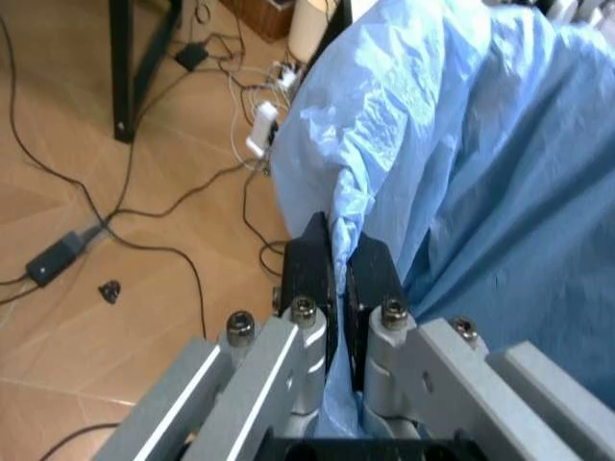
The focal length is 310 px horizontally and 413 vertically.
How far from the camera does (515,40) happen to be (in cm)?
14.1

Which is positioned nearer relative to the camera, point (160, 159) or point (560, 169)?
point (560, 169)

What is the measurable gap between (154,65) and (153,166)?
1.282 feet

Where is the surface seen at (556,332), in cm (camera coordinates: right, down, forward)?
(14.3, 4.3, 17.6)

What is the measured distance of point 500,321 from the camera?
0.624ft

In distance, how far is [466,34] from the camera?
0.13m

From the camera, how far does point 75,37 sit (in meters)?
1.25

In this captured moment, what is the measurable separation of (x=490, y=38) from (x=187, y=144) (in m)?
1.23

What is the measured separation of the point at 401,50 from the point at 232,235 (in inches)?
40.28

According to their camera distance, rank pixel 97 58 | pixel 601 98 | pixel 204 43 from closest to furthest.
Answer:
pixel 601 98, pixel 97 58, pixel 204 43

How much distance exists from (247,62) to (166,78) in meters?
0.46

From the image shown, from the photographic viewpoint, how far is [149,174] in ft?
3.56

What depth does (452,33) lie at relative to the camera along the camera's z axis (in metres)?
0.13

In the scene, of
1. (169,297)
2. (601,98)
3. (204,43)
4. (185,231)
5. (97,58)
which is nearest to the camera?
(601,98)

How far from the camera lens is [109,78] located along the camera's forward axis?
1.22 meters

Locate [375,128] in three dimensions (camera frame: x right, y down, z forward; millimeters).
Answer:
(27, -30, 122)

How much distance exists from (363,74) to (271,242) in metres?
1.04

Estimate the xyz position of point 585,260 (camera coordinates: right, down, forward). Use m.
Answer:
(0.150, 0.012, 0.165)

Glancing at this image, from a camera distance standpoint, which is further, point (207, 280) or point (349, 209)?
point (207, 280)

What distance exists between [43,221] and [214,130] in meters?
0.65

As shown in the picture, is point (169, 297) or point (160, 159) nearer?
point (169, 297)

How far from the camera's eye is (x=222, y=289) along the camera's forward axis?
991 mm

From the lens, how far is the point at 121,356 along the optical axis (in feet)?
2.60
